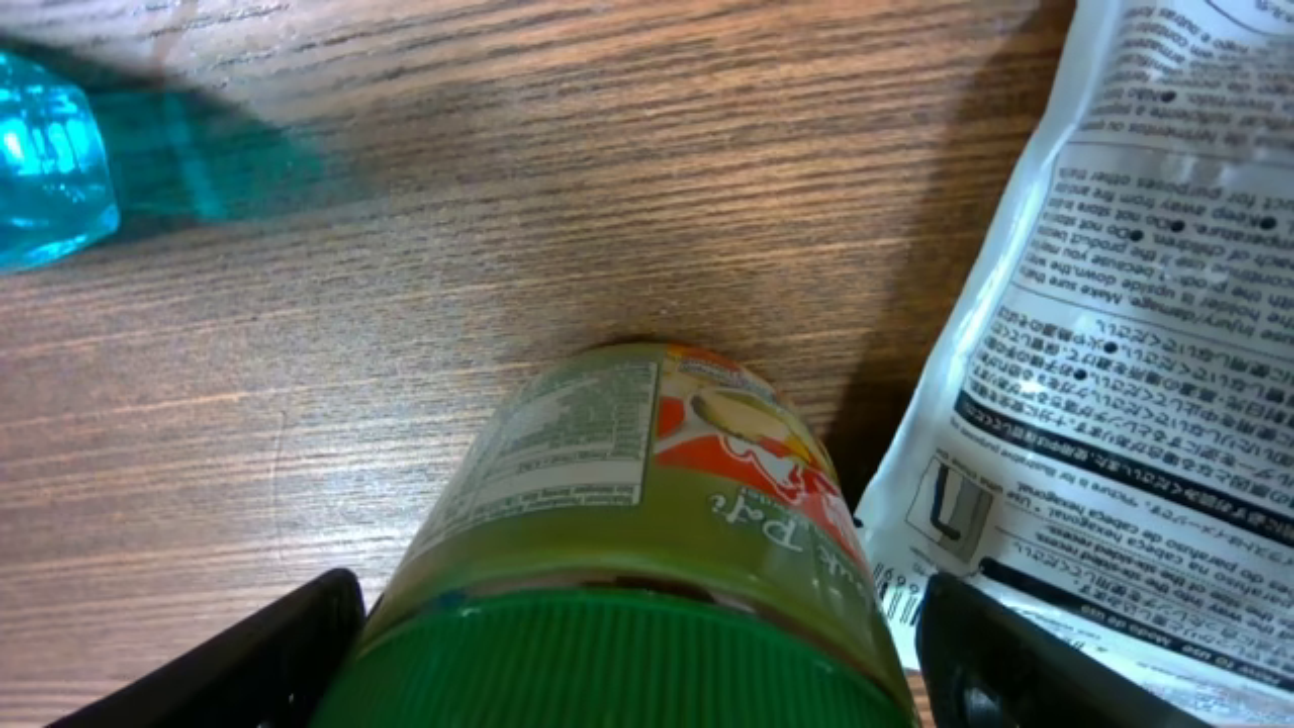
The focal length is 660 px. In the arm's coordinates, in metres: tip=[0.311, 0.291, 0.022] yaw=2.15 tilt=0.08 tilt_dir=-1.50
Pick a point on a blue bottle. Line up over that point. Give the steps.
Blue bottle: at (61, 213)
Going straight down, the gripper lands at: (652, 480)
Offset right in the picture ≈ -0.085 m
Offset up in the picture ≈ 0.052 m
Picture right, in the arm's axes = (cos(yaw), sin(yaw)) = (cos(2.15), sin(2.15)) = (-0.547, 0.837)
Picture up, in the arm's axes = (-sin(yaw), cos(yaw)) = (-0.837, -0.547)
Move = offset right × picture right + offset up × picture up = -0.085 × (-0.547, 0.837) + 0.052 × (-0.837, -0.547) = (0.003, -0.100) m
Target = tip + move = (0.311, 0.291) + (0.003, -0.100) = (0.314, 0.191) m
Length of the move = √(0.003² + (-0.100)²) = 0.100 m
Lined up to begin with (within 0.02 m)? 0.100 ≥ 0.02, so no
